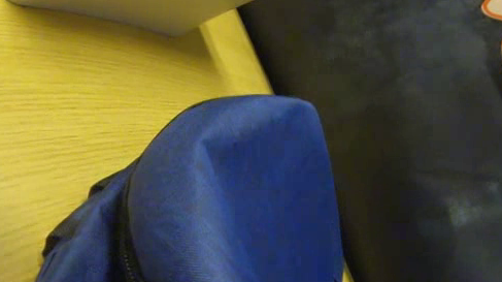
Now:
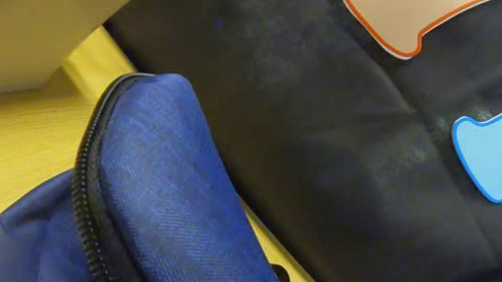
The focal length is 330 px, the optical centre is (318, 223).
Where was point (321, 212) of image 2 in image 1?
[410, 257]
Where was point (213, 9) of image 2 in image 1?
[366, 18]
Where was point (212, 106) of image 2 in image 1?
[336, 120]
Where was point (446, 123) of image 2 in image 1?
out of view
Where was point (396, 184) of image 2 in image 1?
[492, 249]
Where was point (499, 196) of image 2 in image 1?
out of view
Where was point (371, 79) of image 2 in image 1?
out of view
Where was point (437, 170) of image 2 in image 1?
out of view
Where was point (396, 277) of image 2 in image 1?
out of view
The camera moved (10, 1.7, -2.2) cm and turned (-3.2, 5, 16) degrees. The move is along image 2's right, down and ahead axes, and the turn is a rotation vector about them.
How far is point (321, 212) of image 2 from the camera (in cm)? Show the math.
Match in image 1: (410, 257)
Lens distortion: too large to triangulate
Estimated depth ≈ 52.1 cm
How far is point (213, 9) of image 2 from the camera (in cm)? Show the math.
Match in image 1: (366, 18)
Lens distortion: too large to triangulate
Estimated depth ≈ 39.0 cm
